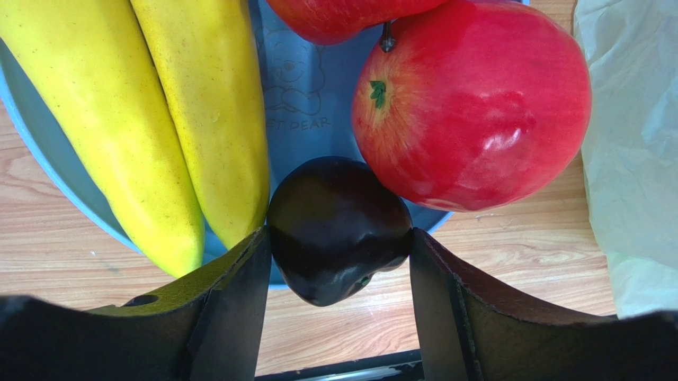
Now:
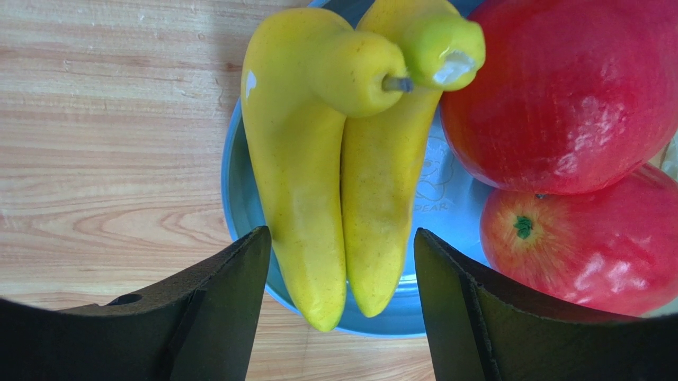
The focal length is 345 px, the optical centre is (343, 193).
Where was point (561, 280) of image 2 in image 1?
[416, 140]
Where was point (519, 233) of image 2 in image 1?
[376, 103]
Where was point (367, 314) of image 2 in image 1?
[229, 244]
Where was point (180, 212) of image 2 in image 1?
[6, 158]
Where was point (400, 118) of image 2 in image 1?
out of view
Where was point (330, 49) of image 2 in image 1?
out of view
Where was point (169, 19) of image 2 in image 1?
out of view
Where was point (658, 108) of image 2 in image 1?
out of view
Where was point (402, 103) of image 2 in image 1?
out of view
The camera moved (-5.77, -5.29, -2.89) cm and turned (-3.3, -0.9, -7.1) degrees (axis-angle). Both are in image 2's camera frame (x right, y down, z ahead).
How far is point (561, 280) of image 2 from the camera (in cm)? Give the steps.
In image 1: (416, 140)
Lens distortion: small
Corrected for the turn = (416, 140) rotated by (3.3, 0.9, 7.1) degrees = (430, 129)
Parallax in y = 129 − 280 = -151 px
Pixels from centre = 129 − 193 = -64 px
Depth = (focal length × move down − pixels from centre × move ahead) / parallax = (345 × (-5.29) − (-64) × (-2.89)) / (-151) = (-1825.05 − 184.96) / (-151) = -2010.01 / (-151) = 13.3 cm
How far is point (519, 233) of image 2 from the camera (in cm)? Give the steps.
In image 1: (376, 103)
Lens distortion: small
Corrected for the turn = (376, 103) rotated by (3.3, 0.9, 7.1) degrees = (394, 87)
Parallax in y = 87 − 233 = -146 px
Pixels from centre = 87 − 193 = -106 px
Depth = (focal length × move down − pixels from centre × move ahead) / parallax = (345 × (-5.29) − (-106) × (-2.89)) / (-146) = (-1825.05 − 306.34) / (-146) = -2131.39 / (-146) = 14.6 cm
